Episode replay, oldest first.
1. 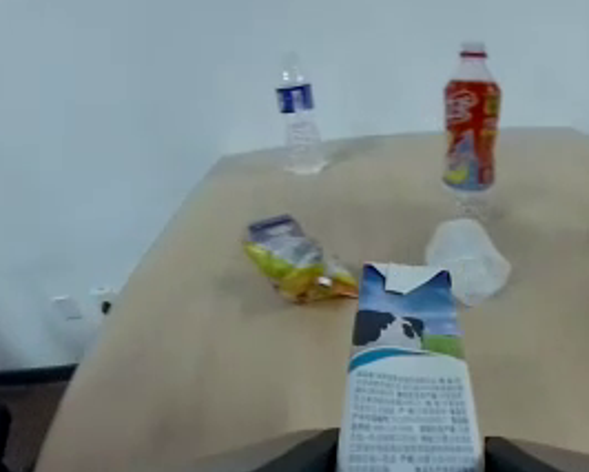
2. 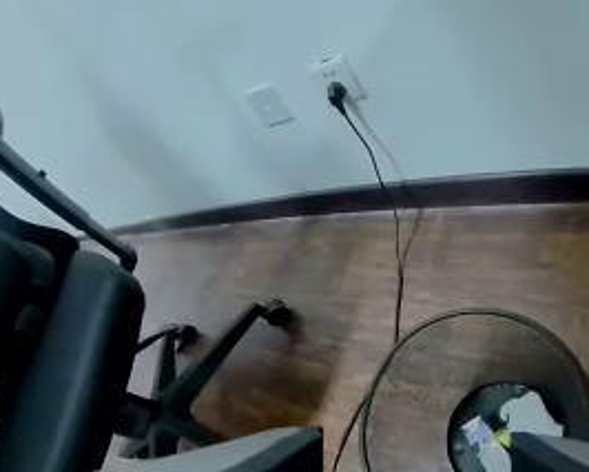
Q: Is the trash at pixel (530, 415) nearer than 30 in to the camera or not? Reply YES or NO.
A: YES
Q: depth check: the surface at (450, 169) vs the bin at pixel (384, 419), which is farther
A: The surface at (450, 169)
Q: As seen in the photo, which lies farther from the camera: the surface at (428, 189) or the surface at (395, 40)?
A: The surface at (428, 189)
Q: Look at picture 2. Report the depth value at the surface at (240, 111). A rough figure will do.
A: About 32 in
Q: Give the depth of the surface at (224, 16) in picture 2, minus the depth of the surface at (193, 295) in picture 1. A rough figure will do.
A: 9 in
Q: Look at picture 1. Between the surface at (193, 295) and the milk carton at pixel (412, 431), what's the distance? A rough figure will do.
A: About 13 in
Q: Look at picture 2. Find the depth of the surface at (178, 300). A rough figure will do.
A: About 51 in
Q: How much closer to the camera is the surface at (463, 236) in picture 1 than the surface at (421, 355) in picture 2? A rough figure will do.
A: 12 in
